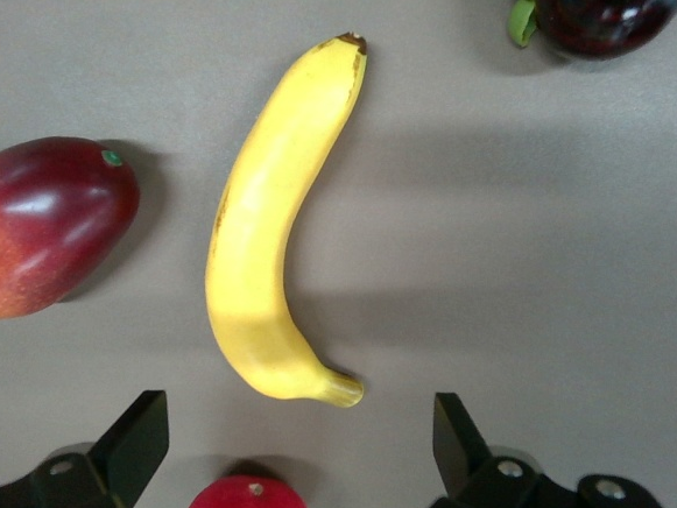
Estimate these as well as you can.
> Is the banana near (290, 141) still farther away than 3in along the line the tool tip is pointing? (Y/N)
N.
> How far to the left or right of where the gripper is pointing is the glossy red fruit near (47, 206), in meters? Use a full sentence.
I need to move sideways to line up with the glossy red fruit near (47, 206), and the move is 0.112m to the left.
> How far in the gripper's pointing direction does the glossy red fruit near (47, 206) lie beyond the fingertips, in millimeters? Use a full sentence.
In the pointing direction, the distance still to close between the jaws and the glossy red fruit near (47, 206) is 36mm.
